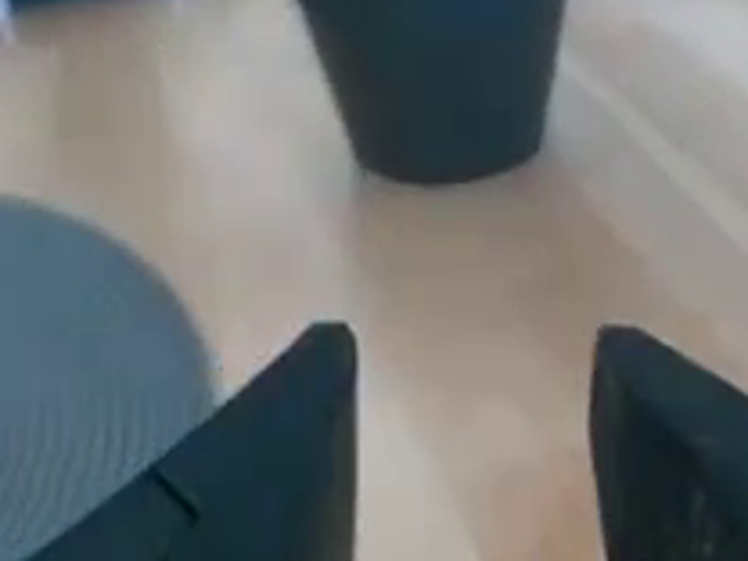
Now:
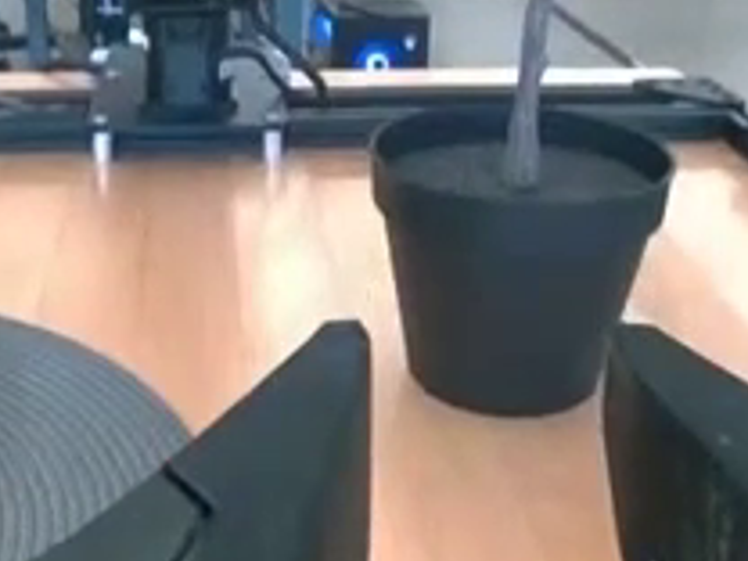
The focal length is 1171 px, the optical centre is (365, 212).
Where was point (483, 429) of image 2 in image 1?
[436, 197]
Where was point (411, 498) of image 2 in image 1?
[380, 279]
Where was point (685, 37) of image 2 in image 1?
out of view
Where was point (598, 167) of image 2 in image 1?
out of view
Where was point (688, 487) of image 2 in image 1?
on the gripper
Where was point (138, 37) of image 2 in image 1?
out of view
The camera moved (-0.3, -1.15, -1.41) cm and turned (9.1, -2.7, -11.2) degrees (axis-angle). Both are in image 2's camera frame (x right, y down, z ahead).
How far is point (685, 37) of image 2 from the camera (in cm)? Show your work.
In image 1: out of view, so can't triangulate
Depth by eye ≈ 365.8 cm
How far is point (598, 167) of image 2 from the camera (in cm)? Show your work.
In image 1: out of view, so can't triangulate
Depth by eye ≈ 49.9 cm
